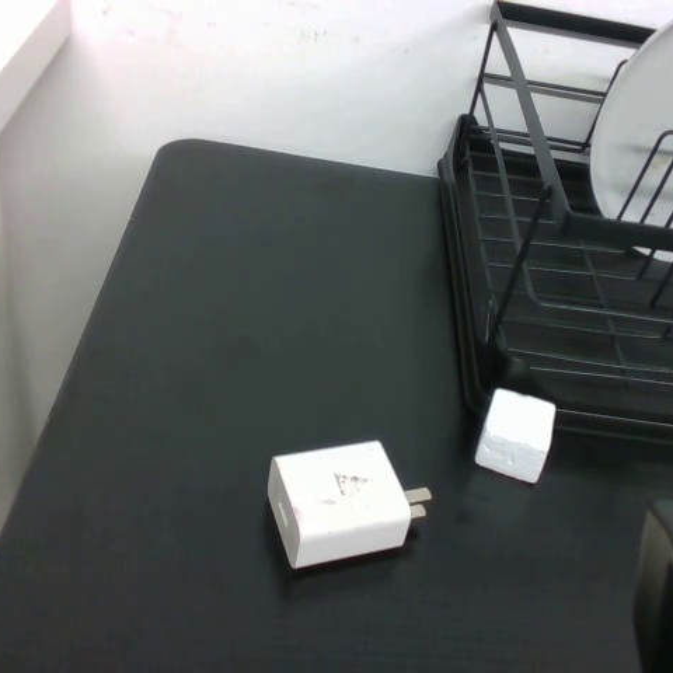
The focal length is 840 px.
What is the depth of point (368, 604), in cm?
37.0
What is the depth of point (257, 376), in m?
0.474
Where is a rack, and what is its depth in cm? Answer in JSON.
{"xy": [651, 344], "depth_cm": 53.1}
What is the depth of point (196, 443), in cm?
42.6
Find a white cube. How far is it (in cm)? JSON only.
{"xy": [516, 435], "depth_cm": 42.3}
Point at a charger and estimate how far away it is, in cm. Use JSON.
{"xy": [342, 505], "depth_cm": 37.9}
